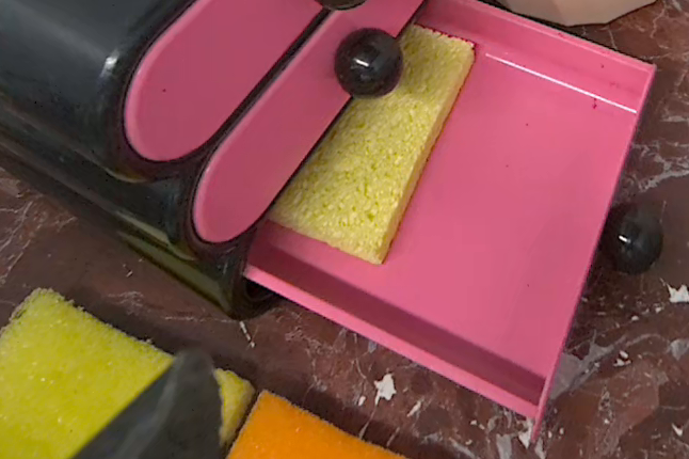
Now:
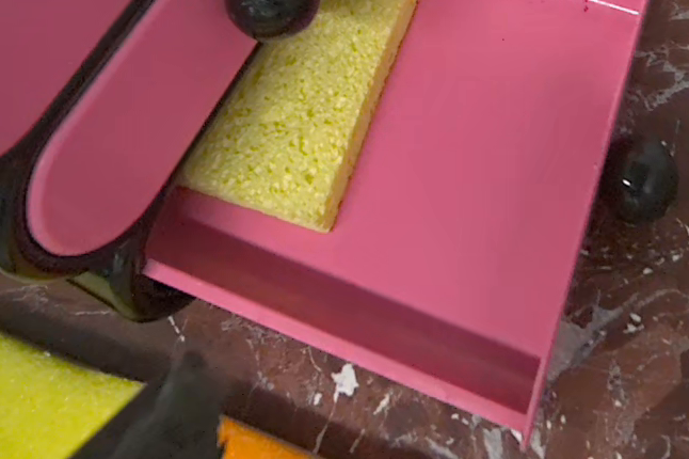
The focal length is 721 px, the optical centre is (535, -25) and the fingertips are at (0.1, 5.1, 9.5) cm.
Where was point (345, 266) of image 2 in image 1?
[392, 291]
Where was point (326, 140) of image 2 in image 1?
[385, 189]
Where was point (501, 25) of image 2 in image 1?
[527, 112]
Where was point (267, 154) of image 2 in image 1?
[338, 195]
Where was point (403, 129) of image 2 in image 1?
[445, 186]
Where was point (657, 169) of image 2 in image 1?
[647, 229]
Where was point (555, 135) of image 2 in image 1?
[565, 201]
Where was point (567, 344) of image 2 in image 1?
[567, 371]
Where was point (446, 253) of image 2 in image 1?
[474, 286]
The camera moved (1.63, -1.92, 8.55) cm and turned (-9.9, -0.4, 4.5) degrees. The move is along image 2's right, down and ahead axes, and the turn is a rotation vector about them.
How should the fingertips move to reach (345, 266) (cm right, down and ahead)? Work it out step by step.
Same point in image 1: (392, 291)
Lens distortion: small
Corrected for the turn = (392, 291) rotated by (9.9, 0.4, -4.5) degrees = (424, 161)
Parallax in y = 161 - 266 = -105 px
Pixels from centre = 161 - (-25) = 186 px
Depth = (focal length * move down - pixels from centre * move ahead) / parallax = (721 * (-1.92) - 186 * 8.55) / (-105) = (-1384.32 - 1590.3) / (-105) = -2974.62 / (-105) = 28.3 cm
Right of the camera ~ -7.5 cm
Down from the camera ~ 10.6 cm
Offset = (right, down, depth) - fingertips = (-7.5, 10.6, 28.3) - (0.1, 5.1, 9.5) = (-7.6, 5.5, 18.8) cm
If I closed now, would that point be between the fingertips? no
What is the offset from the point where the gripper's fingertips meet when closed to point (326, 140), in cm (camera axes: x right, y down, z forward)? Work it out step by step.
Same point in image 1: (385, 189)
Lens distortion: small
Corrected for the turn = (385, 189) rotated by (9.9, 0.4, -4.5) degrees = (407, 69)
Parallax in x = 407 - 326 = 81 px
Pixels from centre = 407 - 535 = -128 px
Depth = (focal length * move right - pixels from centre * move ahead) / parallax = (721 * 1.63 - (-128) * 8.55) / 81 = (1175.23 - (-1094.4)) / 81 = 2269.63 / 81 = 28.0 cm
Right of the camera ~ -8.1 cm
Down from the camera ~ 6.0 cm
Offset = (right, down, depth) - fingertips = (-8.1, 6.0, 28.0) - (0.1, 5.1, 9.5) = (-8.2, 0.9, 18.5) cm
If I closed now, would that point be between the fingertips? no
